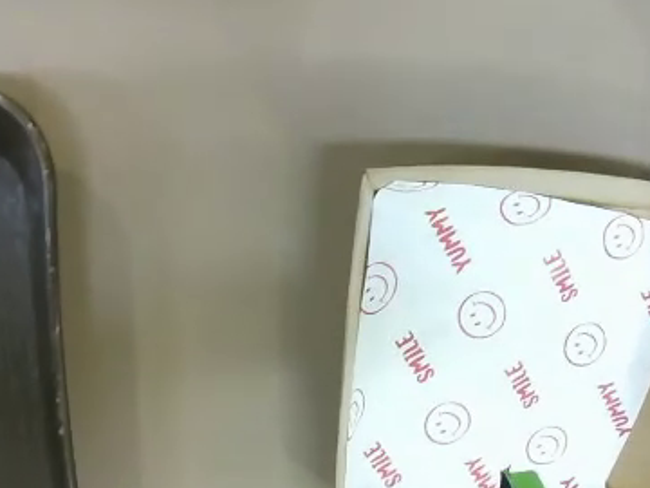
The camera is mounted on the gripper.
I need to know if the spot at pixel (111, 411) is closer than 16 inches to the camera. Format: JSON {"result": true}
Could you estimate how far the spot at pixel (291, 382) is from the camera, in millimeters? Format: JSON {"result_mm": 227}
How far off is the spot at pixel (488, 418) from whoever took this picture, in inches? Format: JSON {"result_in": 9}
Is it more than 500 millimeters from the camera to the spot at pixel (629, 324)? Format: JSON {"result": false}
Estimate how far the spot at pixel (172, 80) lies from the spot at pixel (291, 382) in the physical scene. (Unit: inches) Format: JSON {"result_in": 4}
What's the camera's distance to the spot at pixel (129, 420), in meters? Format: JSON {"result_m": 0.22}
